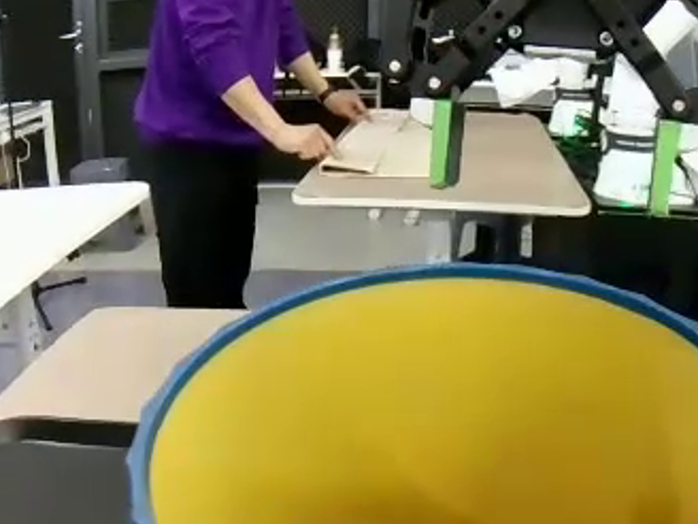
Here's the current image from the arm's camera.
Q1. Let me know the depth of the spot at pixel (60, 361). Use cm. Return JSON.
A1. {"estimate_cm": 64.0}

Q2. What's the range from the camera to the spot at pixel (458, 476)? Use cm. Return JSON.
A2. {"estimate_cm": 12.8}

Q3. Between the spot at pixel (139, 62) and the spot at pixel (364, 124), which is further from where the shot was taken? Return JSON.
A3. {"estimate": "spot at pixel (139, 62)"}

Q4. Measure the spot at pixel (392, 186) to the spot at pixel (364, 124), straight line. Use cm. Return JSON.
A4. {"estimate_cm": 66.5}

